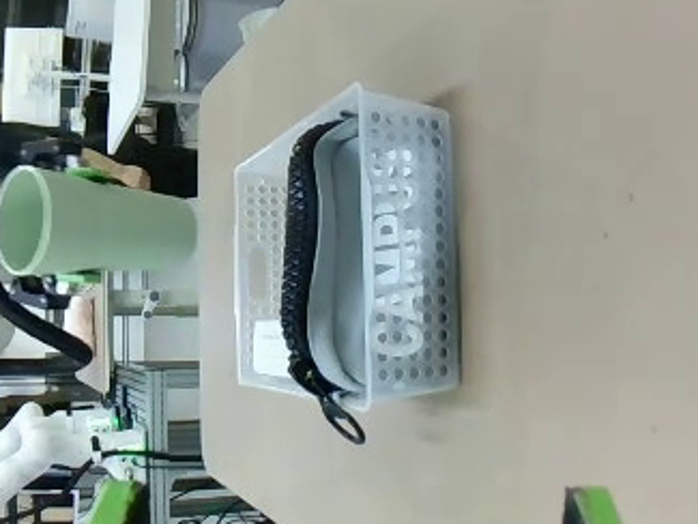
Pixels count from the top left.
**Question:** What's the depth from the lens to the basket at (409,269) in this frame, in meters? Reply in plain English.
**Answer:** From the viewpoint of this photo, the basket at (409,269) is 0.507 m away.

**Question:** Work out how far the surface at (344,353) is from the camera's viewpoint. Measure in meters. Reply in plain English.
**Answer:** The surface at (344,353) lies at roughly 0.505 m from the camera.

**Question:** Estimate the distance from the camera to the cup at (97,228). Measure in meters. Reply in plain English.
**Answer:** From where the picture was taken, the cup at (97,228) is about 0.608 m away.

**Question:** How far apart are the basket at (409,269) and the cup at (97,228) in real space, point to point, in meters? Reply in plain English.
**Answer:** The distance of the basket at (409,269) from the cup at (97,228) is about 0.266 m.

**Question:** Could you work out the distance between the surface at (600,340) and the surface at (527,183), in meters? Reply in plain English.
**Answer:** The segment joining the surface at (600,340) and the surface at (527,183) has a length of 0.110 m.

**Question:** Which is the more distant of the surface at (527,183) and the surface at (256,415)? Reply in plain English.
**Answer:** Comparing the surface at (256,415) and the surface at (527,183), the more distant object is the surface at (256,415).

